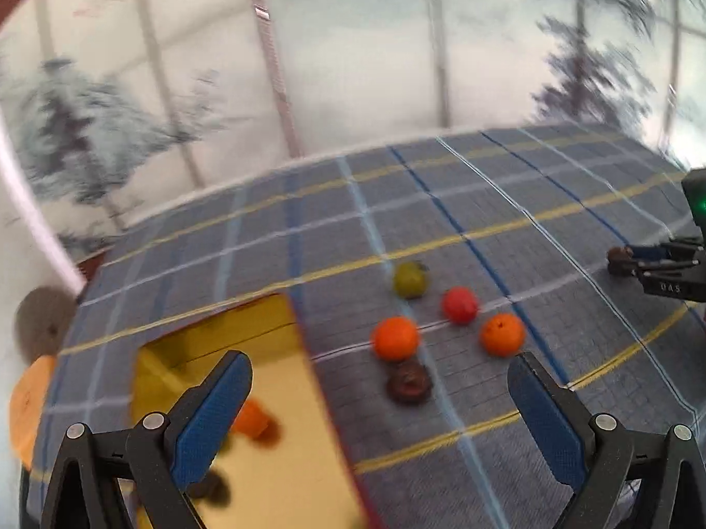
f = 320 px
Can I get the width of the red fruit at pixel column 460, row 305, in millimeters? 35 millimetres.
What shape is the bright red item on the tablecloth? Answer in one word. Round
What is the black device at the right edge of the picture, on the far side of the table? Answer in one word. Gripper
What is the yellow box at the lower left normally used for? It is used for holding or storing things.
More than 20 millimetres wide: is that true of the green fruit at pixel column 408, row 278? Yes.
